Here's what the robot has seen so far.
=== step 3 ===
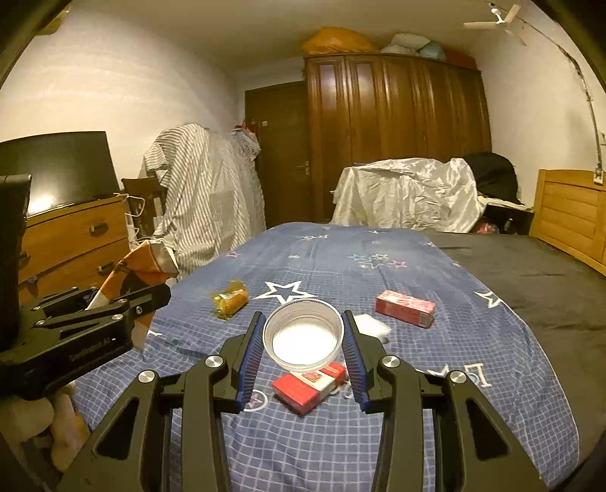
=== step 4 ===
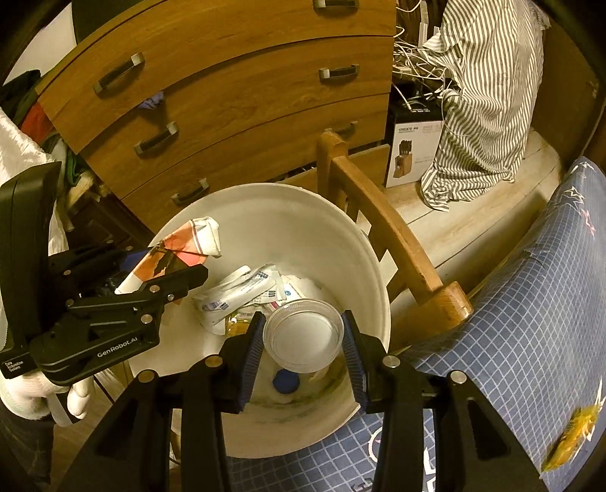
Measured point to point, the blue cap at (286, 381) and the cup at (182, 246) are 22 cm apart.
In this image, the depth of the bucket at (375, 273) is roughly 17 cm.
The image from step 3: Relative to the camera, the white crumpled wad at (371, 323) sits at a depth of 39 cm.
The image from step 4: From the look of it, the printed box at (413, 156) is 70 cm from the camera.
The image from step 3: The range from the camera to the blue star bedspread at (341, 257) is 81 cm.
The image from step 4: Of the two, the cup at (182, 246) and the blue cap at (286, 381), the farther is the blue cap.
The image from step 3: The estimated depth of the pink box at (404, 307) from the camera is 43 cm.
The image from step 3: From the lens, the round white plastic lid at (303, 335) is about 12 cm away.
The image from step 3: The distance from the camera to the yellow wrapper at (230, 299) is 47 cm.
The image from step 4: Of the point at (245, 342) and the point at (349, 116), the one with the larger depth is the point at (349, 116).
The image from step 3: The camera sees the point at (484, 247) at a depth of 91 cm.
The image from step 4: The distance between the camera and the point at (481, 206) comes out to 77 cm.
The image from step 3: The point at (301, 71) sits 211 cm from the camera.
